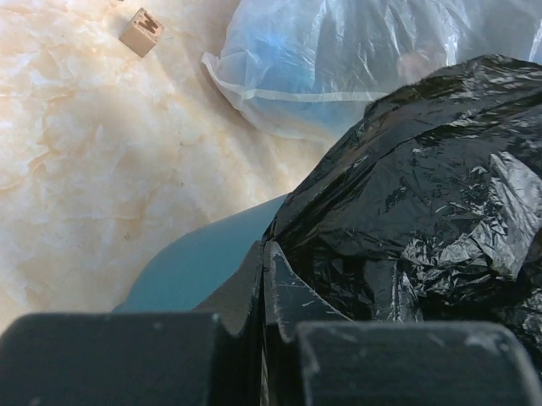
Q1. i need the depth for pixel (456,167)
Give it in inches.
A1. 6.0 in

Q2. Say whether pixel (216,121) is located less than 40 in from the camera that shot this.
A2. Yes

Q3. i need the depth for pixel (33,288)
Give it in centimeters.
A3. 28.0 cm

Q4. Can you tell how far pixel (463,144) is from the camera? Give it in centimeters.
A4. 15.6 cm

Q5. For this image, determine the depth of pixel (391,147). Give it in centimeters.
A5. 15.4 cm

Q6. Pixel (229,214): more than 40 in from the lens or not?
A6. No

